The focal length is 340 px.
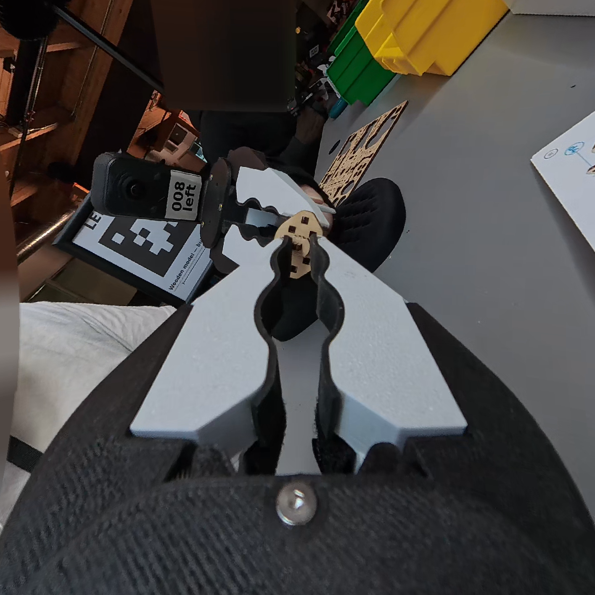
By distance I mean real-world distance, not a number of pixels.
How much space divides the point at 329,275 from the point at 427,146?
9.95 inches

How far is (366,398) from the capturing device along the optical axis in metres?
0.07

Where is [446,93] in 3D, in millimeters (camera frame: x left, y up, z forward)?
(-150, 205, 318)

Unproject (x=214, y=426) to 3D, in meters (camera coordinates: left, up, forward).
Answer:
(0.016, -0.024, 0.068)

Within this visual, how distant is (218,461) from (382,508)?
2.8cm

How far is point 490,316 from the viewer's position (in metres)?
0.15

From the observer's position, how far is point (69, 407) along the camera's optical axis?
33.6cm

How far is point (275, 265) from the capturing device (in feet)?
0.37

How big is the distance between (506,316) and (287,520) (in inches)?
5.32

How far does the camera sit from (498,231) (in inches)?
6.88

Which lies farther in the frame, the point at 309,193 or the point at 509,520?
the point at 309,193

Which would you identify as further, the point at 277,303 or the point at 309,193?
the point at 309,193

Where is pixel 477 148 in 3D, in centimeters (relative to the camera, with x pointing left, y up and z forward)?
(-12.8, 10.6, 22.8)

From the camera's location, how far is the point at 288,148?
962 mm

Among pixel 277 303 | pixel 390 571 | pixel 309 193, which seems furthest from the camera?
pixel 309 193

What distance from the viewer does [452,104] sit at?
0.30 metres

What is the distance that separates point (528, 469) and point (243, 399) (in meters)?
0.05

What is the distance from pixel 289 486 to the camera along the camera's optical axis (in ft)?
0.18

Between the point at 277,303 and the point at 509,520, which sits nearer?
the point at 509,520

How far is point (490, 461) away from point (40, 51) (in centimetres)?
477.4

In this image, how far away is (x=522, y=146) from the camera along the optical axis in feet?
0.63

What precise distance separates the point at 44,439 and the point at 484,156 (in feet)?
1.38

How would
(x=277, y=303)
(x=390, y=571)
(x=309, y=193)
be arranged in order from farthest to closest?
1. (x=309, y=193)
2. (x=277, y=303)
3. (x=390, y=571)
